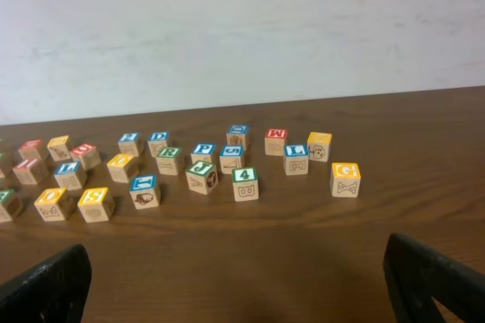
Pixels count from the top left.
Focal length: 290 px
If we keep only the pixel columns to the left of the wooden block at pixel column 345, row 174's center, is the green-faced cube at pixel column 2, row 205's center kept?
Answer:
yes
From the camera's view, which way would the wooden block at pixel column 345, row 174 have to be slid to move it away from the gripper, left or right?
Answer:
right
